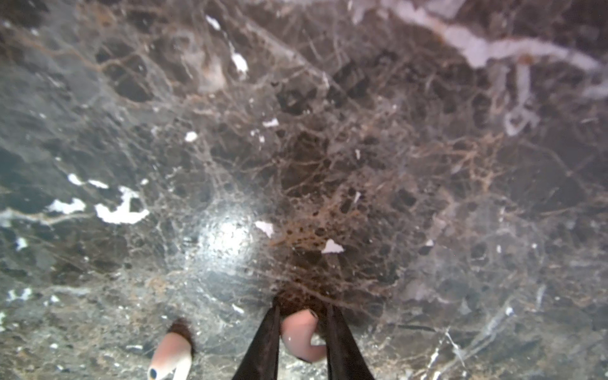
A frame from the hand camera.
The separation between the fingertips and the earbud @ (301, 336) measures 0.006 m.
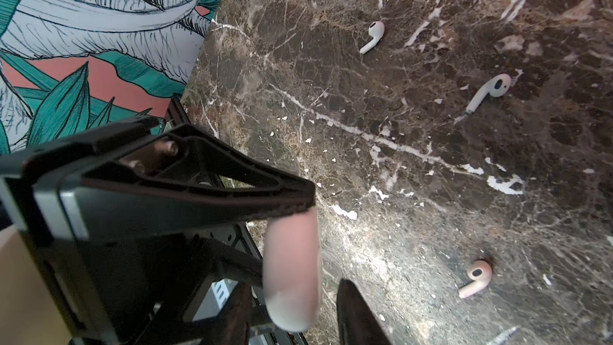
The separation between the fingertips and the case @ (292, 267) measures 0.018 m.
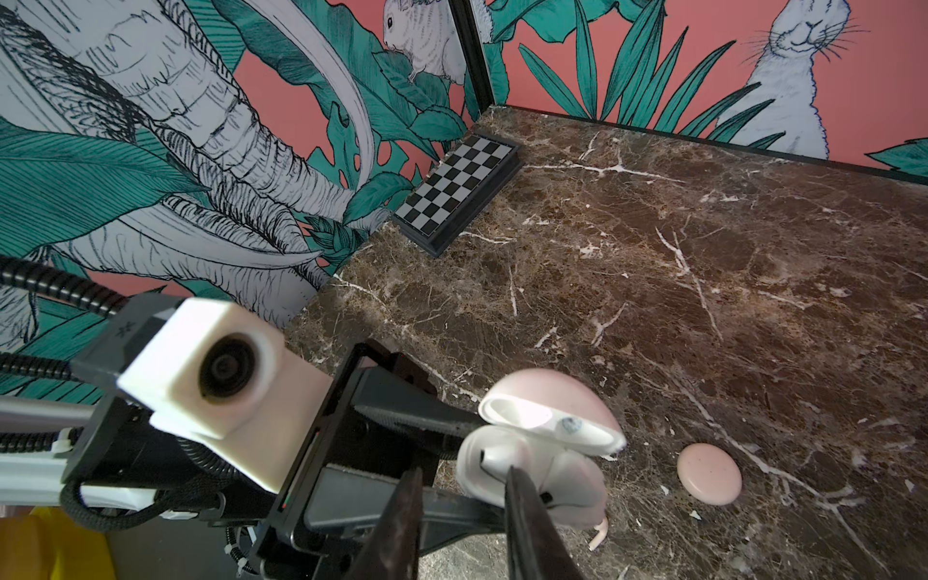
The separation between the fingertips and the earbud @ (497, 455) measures 0.016 m.
